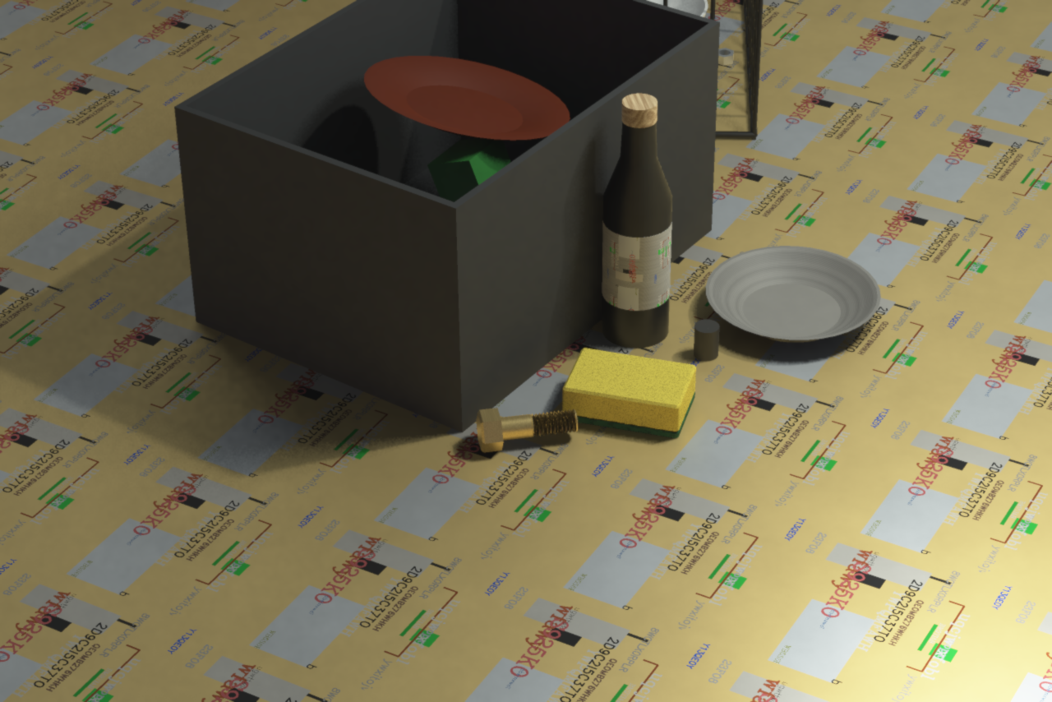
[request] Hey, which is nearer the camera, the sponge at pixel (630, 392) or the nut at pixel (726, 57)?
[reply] the sponge
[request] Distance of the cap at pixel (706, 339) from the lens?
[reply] 214 cm
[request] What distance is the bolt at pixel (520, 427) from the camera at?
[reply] 204 cm
